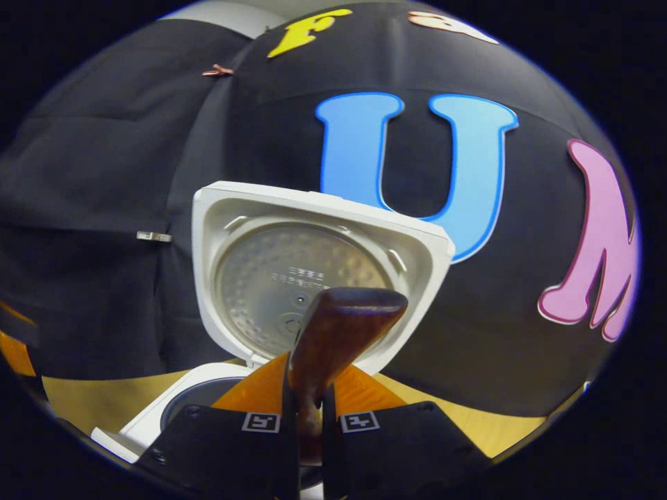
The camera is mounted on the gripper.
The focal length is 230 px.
Under 3.9 cm from the camera, the spoon at (334, 340)? Return a boolean.
False
Does the camera see pixel (132, 210) at a greater distance than pixel (433, 274)? Return a boolean.
True
How far does the spoon at (334, 340) sit from pixel (330, 105)?
I'd say 45.9 cm.
